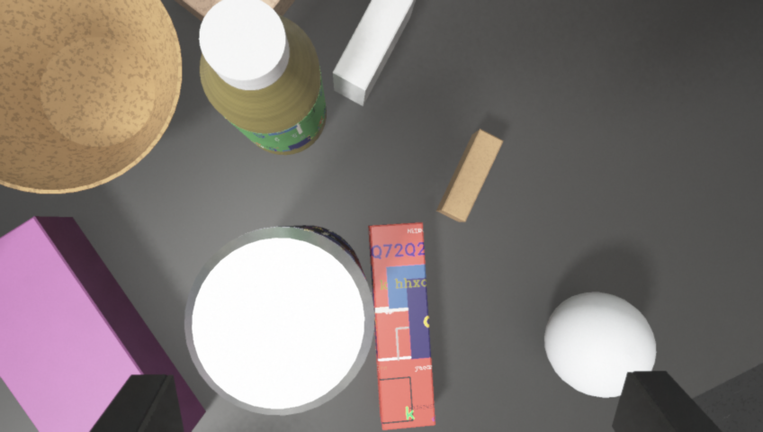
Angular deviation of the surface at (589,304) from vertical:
23 deg
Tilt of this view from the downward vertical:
4 deg
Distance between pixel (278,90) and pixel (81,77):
15.5 cm
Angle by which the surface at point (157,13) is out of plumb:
26 deg
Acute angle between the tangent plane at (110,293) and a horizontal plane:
90 deg
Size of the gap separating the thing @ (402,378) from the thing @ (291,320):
0.5 cm
